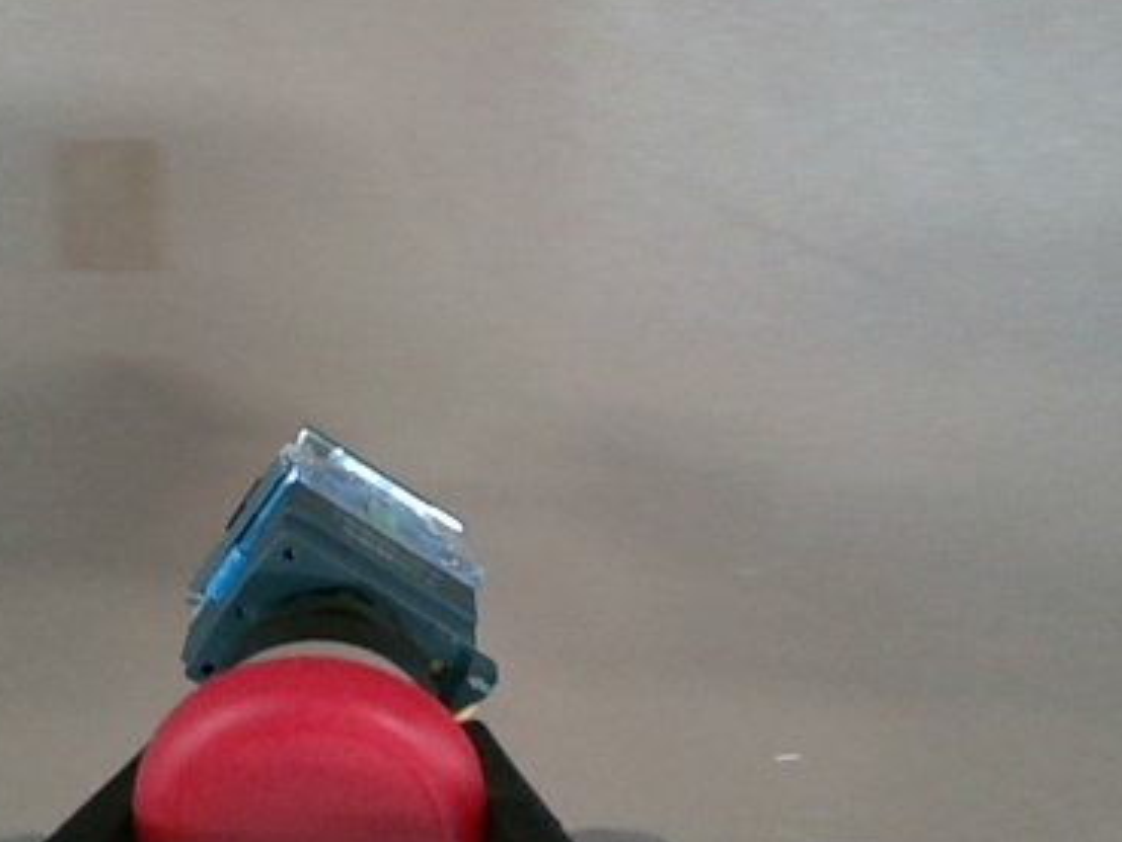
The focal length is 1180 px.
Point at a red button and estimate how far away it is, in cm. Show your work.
Pixel: (308, 791)
Opposite edges: (135, 814), (481, 814)
Size in the image = 481 − 135 = 346 px
Physical size ≈ 3.6 cm
Depth = focal length × physical size ÷ size in the image = 1180 × 3.6 ÷ 346 = 12.3 cm
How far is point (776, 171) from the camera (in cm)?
26.0
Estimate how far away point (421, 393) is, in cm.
27.0
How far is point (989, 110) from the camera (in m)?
0.257
